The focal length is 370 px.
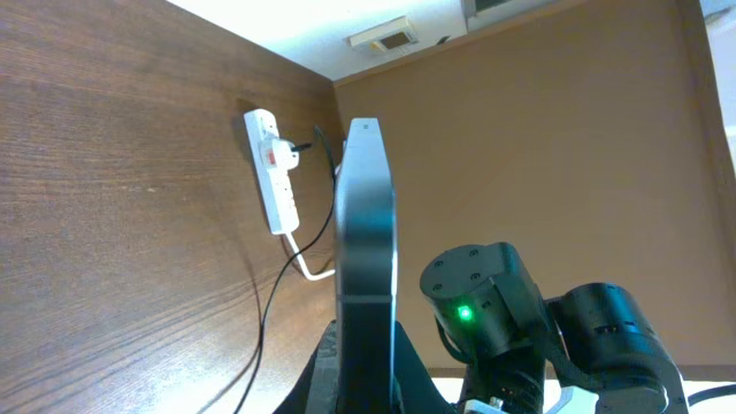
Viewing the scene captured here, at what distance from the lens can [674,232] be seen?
79.0cm

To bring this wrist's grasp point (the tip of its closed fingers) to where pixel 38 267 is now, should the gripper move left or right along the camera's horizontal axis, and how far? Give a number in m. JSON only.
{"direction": "left", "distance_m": 0.271}

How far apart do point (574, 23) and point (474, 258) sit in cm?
81.2

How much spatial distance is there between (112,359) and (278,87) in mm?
543

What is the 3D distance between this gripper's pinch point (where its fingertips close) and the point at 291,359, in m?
0.556

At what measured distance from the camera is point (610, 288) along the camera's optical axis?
27.9 centimetres

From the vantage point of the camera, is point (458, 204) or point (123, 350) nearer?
point (123, 350)

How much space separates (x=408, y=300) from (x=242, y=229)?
586 millimetres

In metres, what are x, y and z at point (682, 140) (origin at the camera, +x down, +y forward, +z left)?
(-0.139, 0.771, -0.654)

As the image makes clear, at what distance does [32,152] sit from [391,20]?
0.598m

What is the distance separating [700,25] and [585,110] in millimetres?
238

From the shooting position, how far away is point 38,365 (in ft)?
0.954

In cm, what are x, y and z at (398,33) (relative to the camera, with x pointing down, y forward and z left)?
(-34.7, 74.5, -5.9)

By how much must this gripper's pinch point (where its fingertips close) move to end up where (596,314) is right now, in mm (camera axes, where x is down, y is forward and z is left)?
(42, 166, -161)

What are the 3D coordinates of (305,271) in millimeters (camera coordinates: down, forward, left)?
(116, 671, 114)

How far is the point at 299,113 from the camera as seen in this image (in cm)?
78.8

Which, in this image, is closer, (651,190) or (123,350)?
(123,350)

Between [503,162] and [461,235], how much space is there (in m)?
0.204

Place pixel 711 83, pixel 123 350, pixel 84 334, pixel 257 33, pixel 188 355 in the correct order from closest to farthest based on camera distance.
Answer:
pixel 84 334
pixel 123 350
pixel 188 355
pixel 257 33
pixel 711 83

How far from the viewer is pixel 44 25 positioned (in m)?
0.346

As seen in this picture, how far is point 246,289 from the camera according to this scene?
1.745 ft

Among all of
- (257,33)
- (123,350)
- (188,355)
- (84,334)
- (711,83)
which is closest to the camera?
(84,334)

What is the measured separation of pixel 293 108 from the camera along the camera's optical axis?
0.770 m

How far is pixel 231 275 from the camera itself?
0.508 metres

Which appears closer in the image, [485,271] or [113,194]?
[485,271]

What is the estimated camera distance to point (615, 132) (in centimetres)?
81.2

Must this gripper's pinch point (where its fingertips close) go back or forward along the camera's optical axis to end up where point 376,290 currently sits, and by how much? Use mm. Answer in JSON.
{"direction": "back", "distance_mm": 32}
